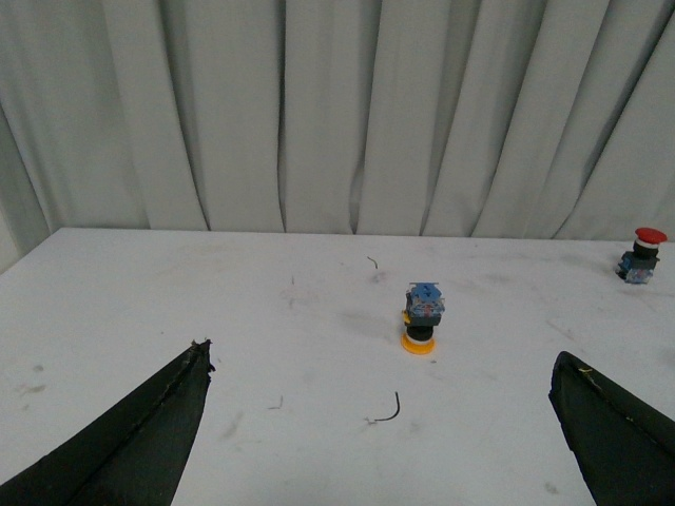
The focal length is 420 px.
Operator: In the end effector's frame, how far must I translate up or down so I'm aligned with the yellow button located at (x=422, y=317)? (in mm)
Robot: down by 202 millimeters
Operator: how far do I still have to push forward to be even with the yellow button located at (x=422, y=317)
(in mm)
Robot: 271 millimeters
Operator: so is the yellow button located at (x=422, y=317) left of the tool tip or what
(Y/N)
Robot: N
